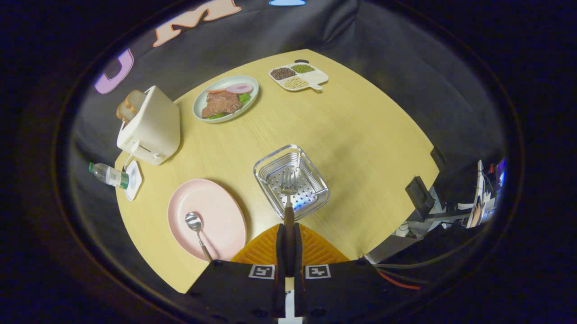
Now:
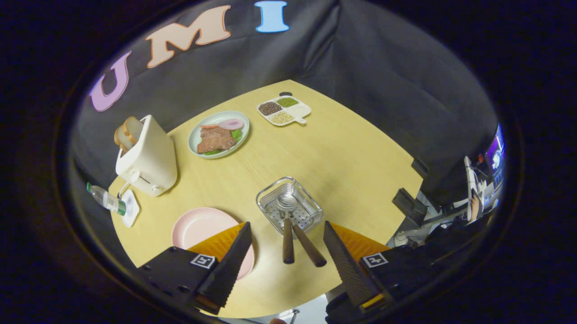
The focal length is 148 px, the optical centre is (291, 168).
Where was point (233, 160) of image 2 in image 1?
[238, 124]
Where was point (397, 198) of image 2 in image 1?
[411, 186]
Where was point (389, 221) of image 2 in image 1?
[397, 210]
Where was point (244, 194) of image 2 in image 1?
[246, 161]
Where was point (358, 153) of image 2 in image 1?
[376, 128]
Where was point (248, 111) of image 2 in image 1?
[259, 76]
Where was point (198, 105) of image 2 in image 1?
[207, 72]
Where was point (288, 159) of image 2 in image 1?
[297, 126]
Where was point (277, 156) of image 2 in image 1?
[286, 122]
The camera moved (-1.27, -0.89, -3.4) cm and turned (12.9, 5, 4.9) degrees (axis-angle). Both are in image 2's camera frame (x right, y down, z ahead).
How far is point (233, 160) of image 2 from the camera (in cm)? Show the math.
In image 1: (238, 124)
Lens distortion: too large to triangulate
Estimated depth ~ 37.6 cm
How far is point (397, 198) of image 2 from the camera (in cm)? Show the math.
In image 1: (411, 186)
Lens distortion: too large to triangulate
Estimated depth ~ 31.0 cm
